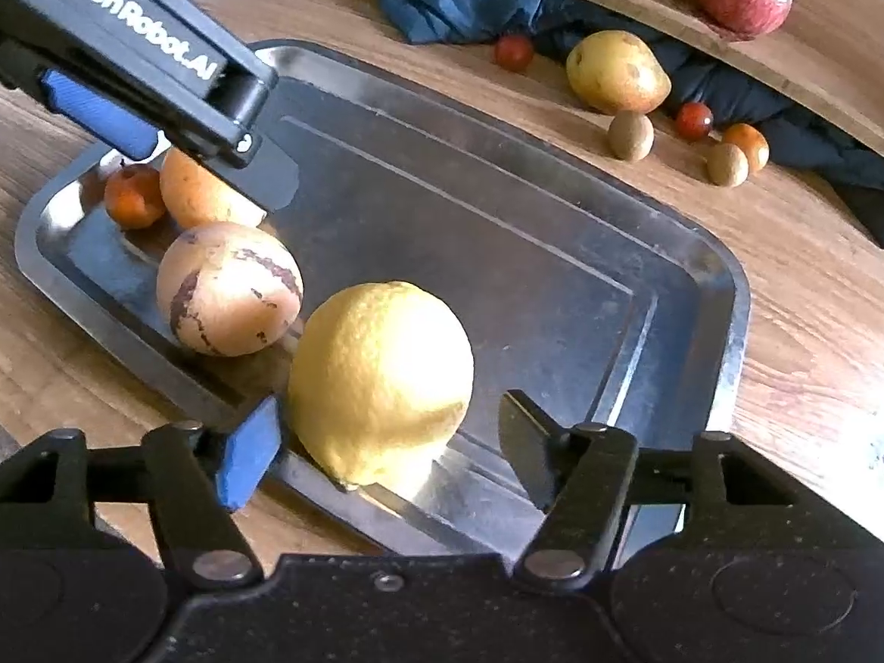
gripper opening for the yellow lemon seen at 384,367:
5.2 centimeters
